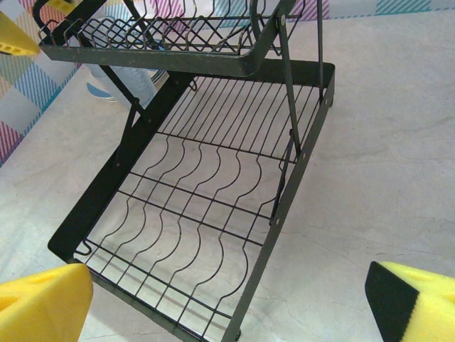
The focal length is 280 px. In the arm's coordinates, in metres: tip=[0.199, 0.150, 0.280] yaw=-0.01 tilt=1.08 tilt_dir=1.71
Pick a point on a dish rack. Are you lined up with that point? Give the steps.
Dish rack: at (174, 228)
Where the gripper would land if it went straight down: (296, 335)
Error right in the picture ~ -0.161 m
Error up in the picture ~ 0.146 m
Picture right, in the arm's axes = (cos(yaw), sin(yaw)) = (cos(-0.01), sin(-0.01)) = (1.000, -0.010)
Picture up, in the arm's axes = (-sin(yaw), cos(yaw)) = (0.010, 1.000)
Move = error right * picture right + error up * picture up = -0.161 * (1.000, -0.010) + 0.146 * (0.010, 1.000) = (-0.160, 0.148) m
Goal = tip + move = (0.199, 0.150) + (-0.160, 0.148) = (0.039, 0.298) m
Length of the move = sqrt((-0.160)**2 + 0.148**2) = 0.218 m
Lined up (within 0.02 m)? 0.218 >= 0.02, so no
